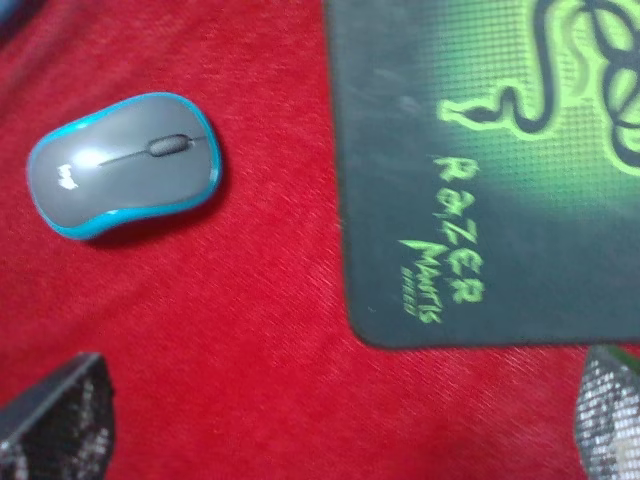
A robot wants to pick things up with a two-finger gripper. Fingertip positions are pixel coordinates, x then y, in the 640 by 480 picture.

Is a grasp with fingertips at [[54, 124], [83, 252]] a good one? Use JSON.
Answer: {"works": true}

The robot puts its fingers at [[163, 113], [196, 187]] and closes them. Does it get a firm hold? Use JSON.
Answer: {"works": false, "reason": "too_narrow"}

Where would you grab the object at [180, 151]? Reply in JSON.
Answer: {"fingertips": [[108, 92], [157, 241]]}

